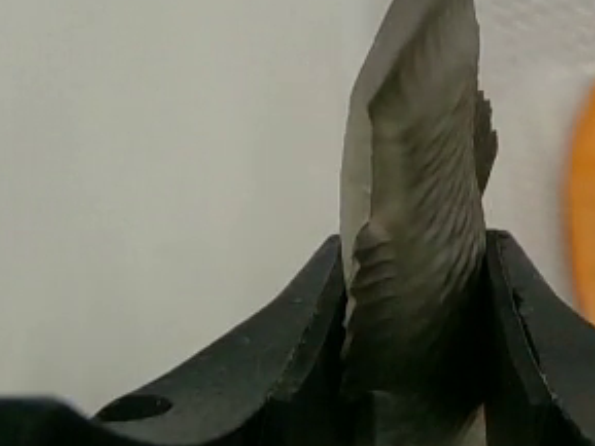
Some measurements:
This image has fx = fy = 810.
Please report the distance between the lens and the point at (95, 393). 457 mm.
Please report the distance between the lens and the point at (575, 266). 361 mm.
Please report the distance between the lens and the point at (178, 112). 502 mm.
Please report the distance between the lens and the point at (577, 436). 61 mm.
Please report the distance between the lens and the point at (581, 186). 369 mm.
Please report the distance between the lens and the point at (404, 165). 105 mm.
